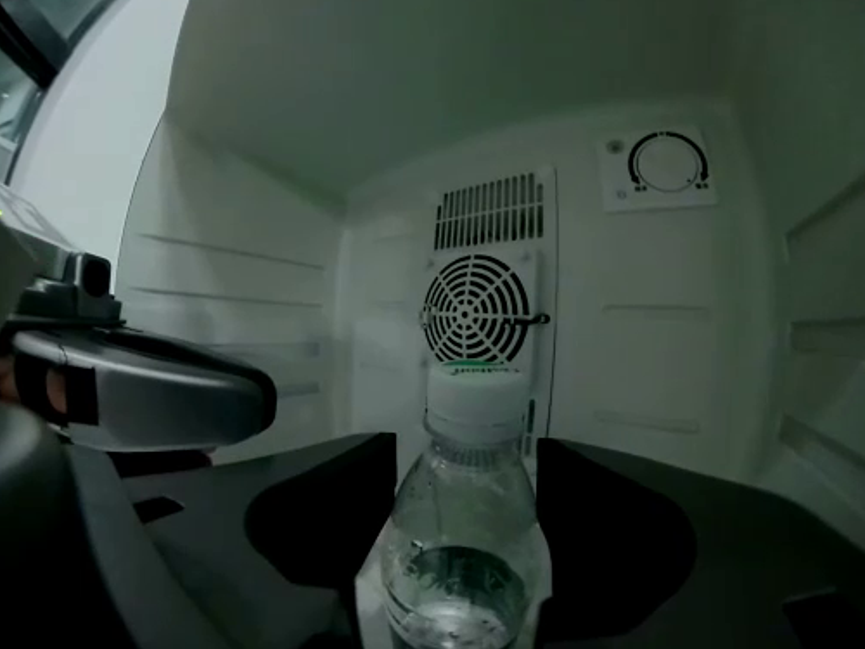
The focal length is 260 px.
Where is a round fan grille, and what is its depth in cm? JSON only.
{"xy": [486, 308], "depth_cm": 15.3}
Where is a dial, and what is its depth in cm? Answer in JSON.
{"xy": [665, 165], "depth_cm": 11.4}
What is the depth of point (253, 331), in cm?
19.0
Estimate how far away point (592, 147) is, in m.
0.136
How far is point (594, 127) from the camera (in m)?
0.135
